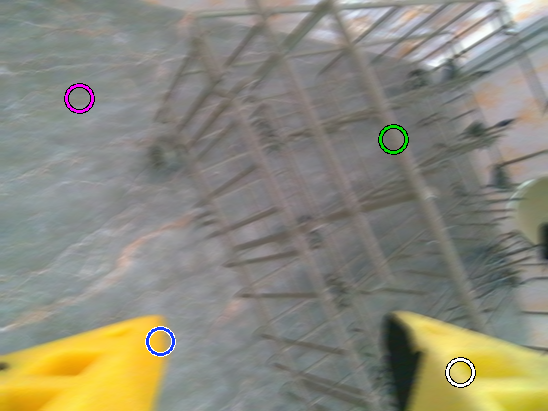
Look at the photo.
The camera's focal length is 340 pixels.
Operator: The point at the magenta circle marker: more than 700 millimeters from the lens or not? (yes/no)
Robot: no
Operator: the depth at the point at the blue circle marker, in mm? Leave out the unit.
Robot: 92
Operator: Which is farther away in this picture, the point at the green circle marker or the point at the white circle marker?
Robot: point at the green circle marker
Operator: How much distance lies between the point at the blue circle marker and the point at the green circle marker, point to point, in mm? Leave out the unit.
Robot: 108
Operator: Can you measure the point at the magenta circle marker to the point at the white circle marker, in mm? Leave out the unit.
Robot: 352
